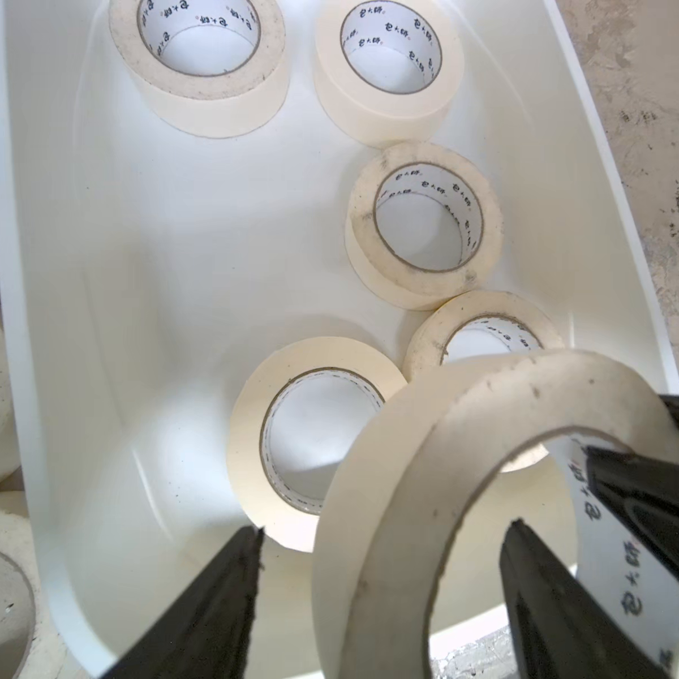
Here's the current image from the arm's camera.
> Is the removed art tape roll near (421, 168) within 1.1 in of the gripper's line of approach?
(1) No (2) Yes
1
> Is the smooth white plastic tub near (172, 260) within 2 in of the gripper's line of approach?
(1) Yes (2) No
2
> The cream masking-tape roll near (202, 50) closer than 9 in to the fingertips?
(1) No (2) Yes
1
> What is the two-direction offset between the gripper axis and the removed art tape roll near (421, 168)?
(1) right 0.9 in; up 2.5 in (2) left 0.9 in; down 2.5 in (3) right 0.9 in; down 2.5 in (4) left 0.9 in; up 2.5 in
1
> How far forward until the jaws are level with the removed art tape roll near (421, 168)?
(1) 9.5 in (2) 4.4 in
1
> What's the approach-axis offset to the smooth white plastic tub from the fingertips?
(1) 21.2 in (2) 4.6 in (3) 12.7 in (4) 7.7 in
4
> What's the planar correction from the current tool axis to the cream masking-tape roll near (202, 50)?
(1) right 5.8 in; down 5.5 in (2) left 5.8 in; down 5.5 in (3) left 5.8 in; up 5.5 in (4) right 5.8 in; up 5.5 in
3
